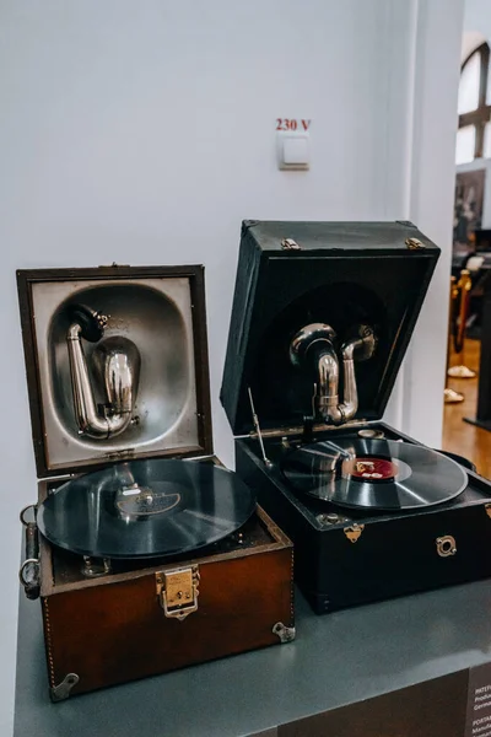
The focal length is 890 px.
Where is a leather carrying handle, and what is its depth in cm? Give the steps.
Position in the image: (31, 559)
Edges: (28, 507), (31, 598)
Span in pixels = sqrt((31 - 28)^2 + (598 - 507)^2) = 91 px
Physical span ≈ 10.1 cm
Distance = focal length * physical span / span in pixels = 890 * 10.1 / 91 = 98.8 cm
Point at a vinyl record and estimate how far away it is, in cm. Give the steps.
Position in the image: (145, 509)
Edges: (37, 521), (253, 499)
Span in pixels = sqrt((253 - 37)^2 + (521 - 499)^2) = 217 px
Physical span ≈ 25.5 cm
Distance = focal length * physical span / span in pixels = 890 * 25.5 / 217 = 104.6 cm
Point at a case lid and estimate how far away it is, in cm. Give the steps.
Position in the image: (319, 295)
Edges: (224, 401), (413, 226)
Span in pixels = sqrt((413 - 224)^2 + (401 - 226)^2) = 258 px
Physical span ≈ 35.3 cm
Distance = focal length * physical span / span in pixels = 890 * 35.3 / 258 = 121.8 cm
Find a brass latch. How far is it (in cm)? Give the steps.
Position in the image: (178, 591)
Edges: (177, 618), (181, 568)
Span in pixels = sqrt((181 - 177)^2 + (618 - 568)^2) = 50 px
Physical span ≈ 5.2 cm
Distance = focal length * physical span / span in pixels = 890 * 5.2 / 50 = 92.6 cm
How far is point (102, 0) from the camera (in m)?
1.208
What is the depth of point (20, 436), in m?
1.297
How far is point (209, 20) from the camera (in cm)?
126.1
